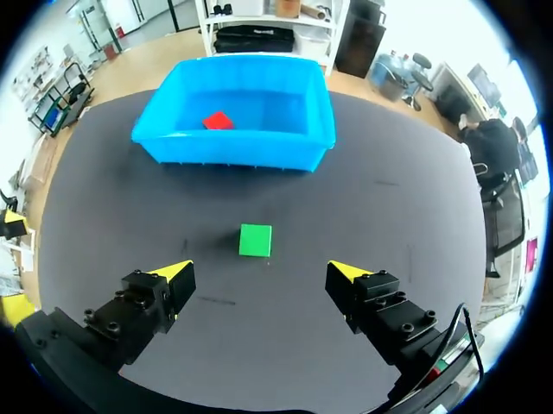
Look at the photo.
the red cube near [217, 120] range from camera = 8.4 in
width across the green cube near [255, 240] = 1.2 in
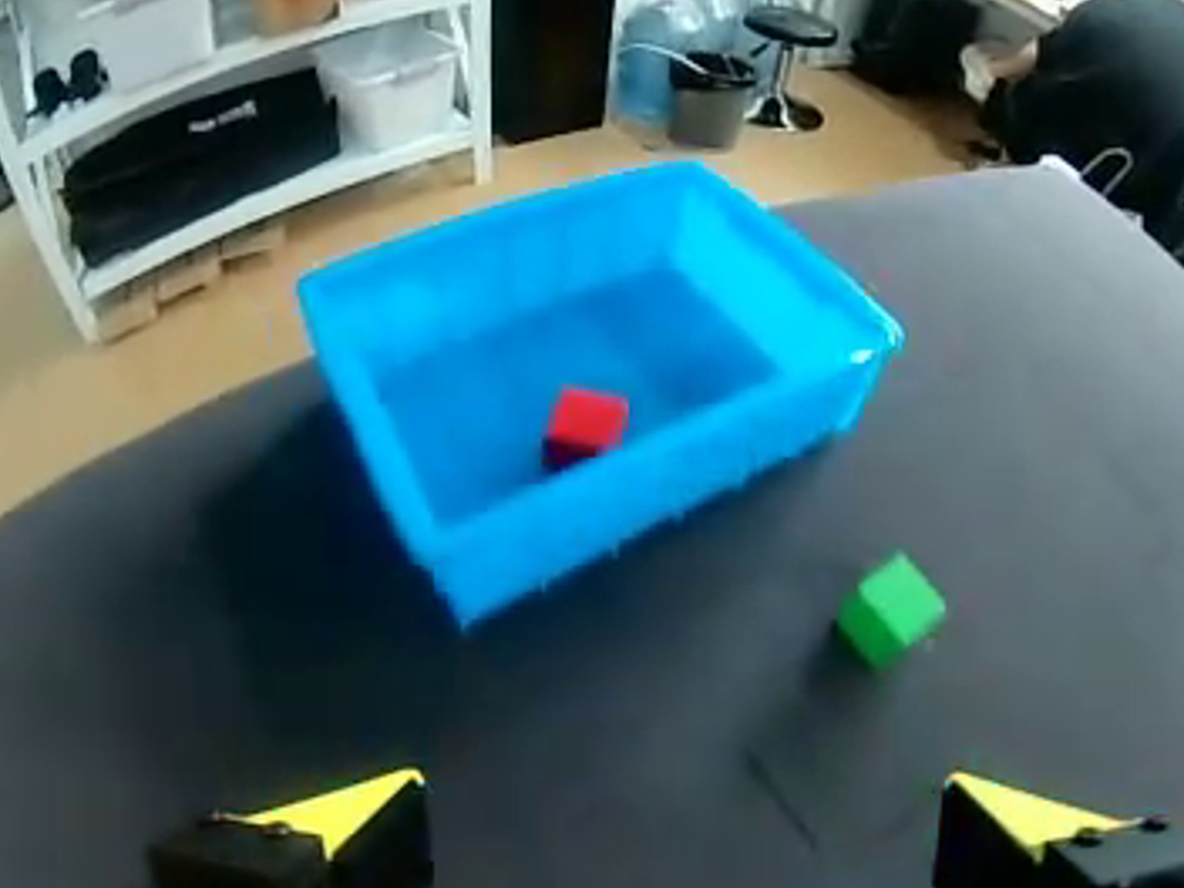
the green cube near [893, 607] range from camera = 10.7 in
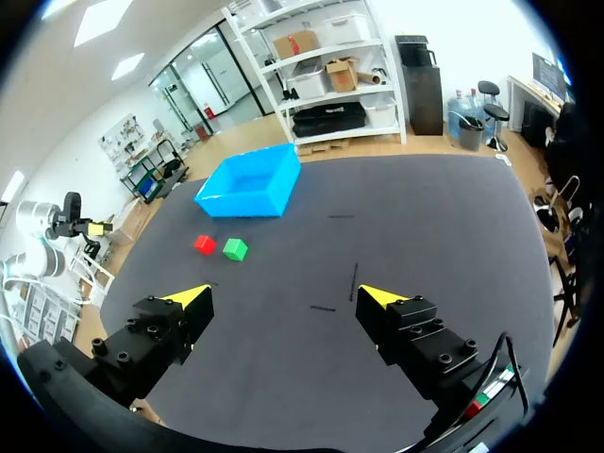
the green cube near [236, 250] range from camera = 13.8 in
